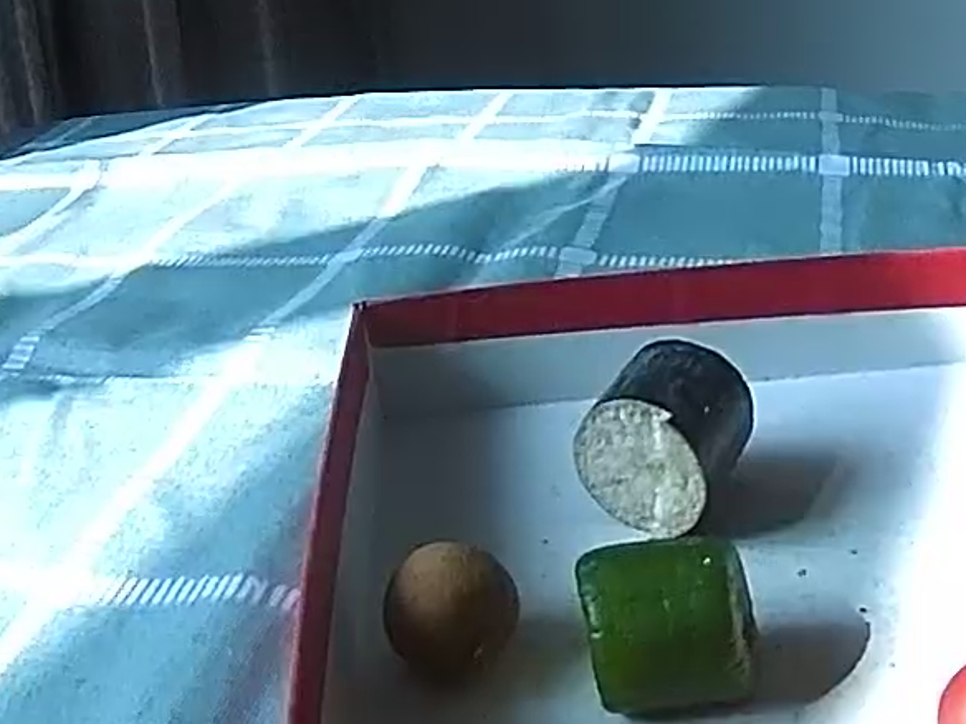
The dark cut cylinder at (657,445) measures 0.03 meters across.
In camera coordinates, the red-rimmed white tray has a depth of 0.33 meters.
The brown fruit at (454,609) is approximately 0.03 meters in width.
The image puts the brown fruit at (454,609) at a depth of 0.23 meters.
